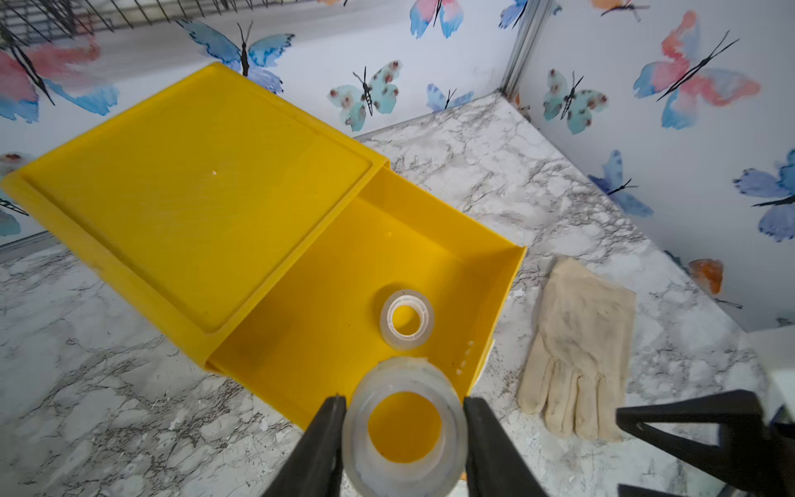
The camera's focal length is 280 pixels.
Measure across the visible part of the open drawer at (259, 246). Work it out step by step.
Real size ≈ 18.9 cm
Endpoints: (192, 360), (331, 127)
Size in the image = √((331 − 192)² + (360 − 127)²) = 271 px
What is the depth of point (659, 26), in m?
0.455
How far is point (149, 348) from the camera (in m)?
0.352
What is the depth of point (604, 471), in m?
0.341
